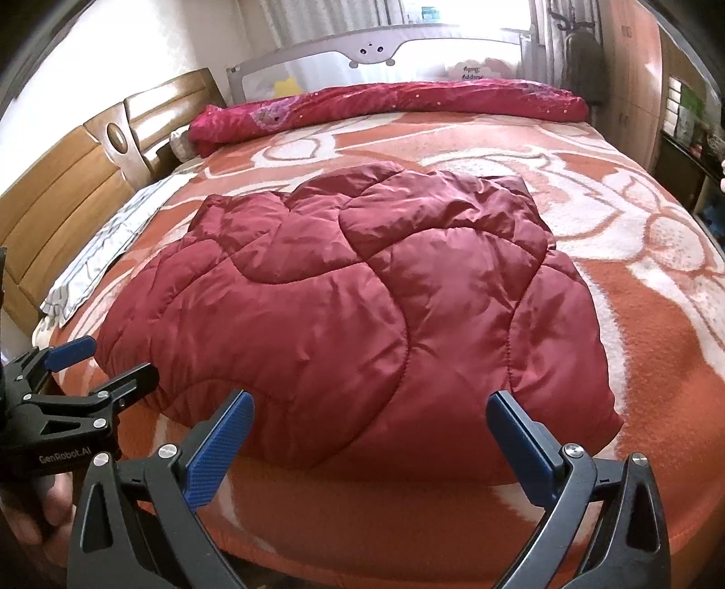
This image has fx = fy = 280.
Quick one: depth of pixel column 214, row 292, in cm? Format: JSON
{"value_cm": 19.0}
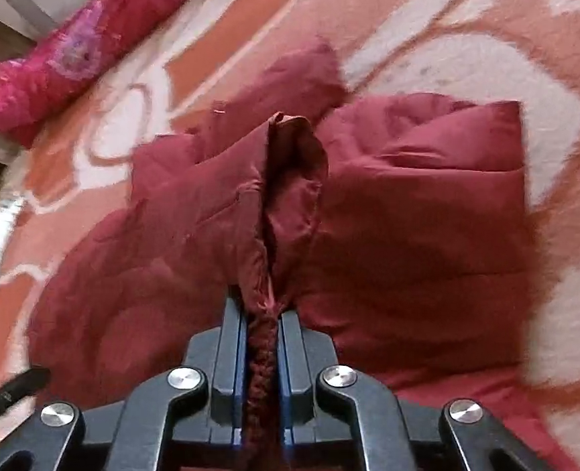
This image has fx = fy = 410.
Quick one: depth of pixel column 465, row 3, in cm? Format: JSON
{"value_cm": 29.2}
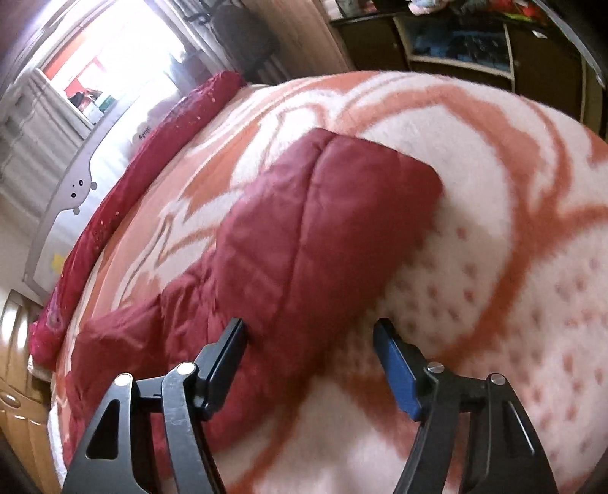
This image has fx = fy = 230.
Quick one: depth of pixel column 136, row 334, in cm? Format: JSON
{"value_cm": 15.2}
